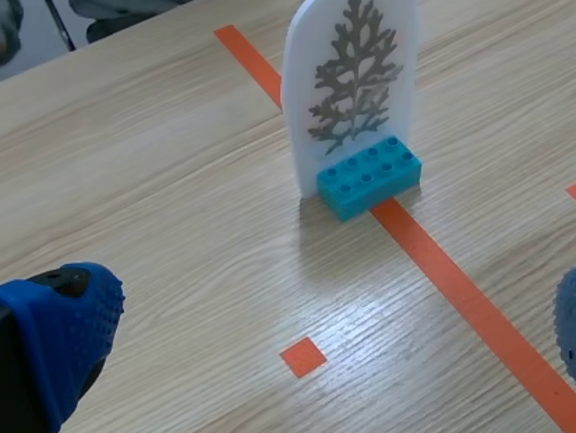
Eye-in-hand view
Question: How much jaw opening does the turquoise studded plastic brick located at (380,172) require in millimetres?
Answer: 35mm.

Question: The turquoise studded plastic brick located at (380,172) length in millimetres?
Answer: 67mm.

